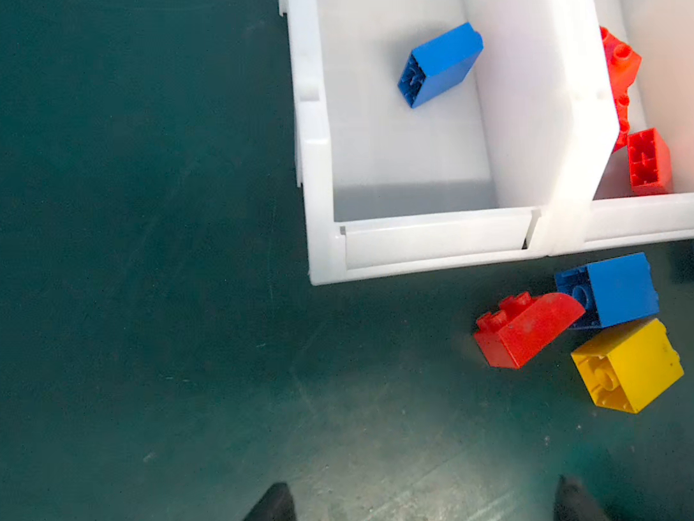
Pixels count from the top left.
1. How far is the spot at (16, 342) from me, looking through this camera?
20.7 centimeters
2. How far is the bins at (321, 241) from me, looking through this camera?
17.5 centimeters
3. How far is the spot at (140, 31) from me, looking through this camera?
22.6 centimeters
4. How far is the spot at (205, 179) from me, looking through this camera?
22.0 centimeters
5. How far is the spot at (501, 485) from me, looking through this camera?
21.5 centimeters
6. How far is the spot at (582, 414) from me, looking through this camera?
22.3 centimeters
